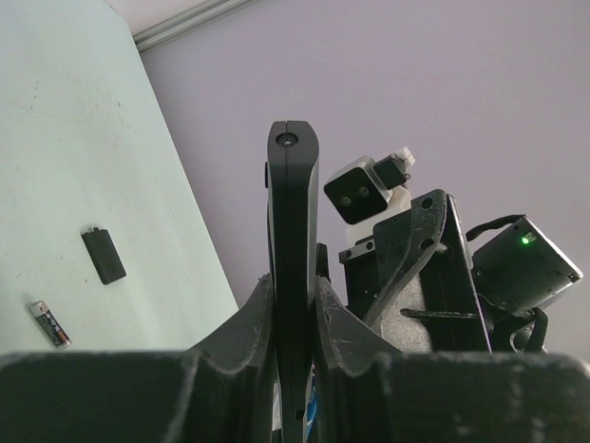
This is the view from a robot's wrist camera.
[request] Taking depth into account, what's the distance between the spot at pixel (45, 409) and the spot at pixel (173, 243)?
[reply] ~55 cm
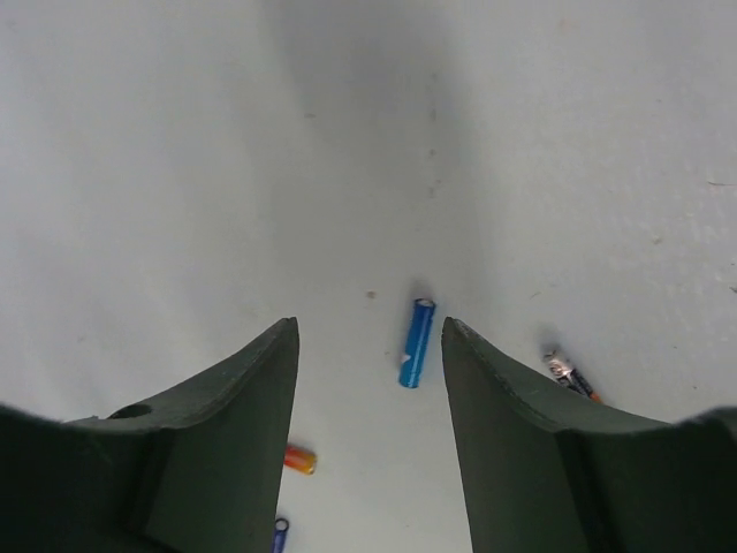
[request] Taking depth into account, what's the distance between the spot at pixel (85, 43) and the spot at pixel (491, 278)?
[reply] ~24 cm
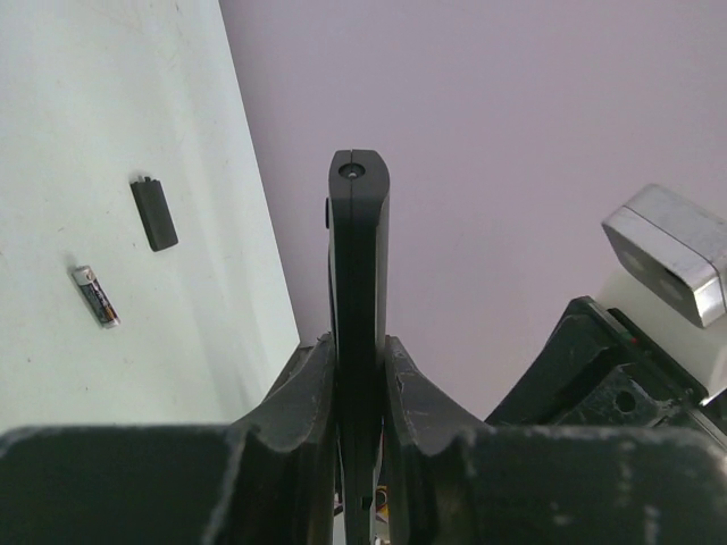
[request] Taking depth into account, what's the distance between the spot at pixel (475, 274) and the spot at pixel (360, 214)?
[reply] ~70 cm
